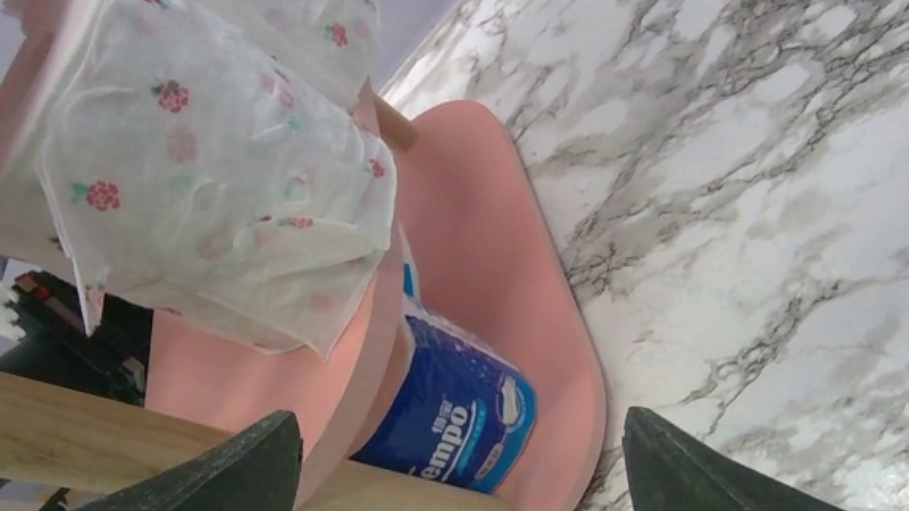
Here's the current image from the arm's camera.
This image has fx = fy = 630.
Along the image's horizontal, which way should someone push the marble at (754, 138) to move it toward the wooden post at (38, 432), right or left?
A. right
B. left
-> B
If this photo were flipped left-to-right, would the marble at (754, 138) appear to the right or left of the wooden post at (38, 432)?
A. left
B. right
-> A
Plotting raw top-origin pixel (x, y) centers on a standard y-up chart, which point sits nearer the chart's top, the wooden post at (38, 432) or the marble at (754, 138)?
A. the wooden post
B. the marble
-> A
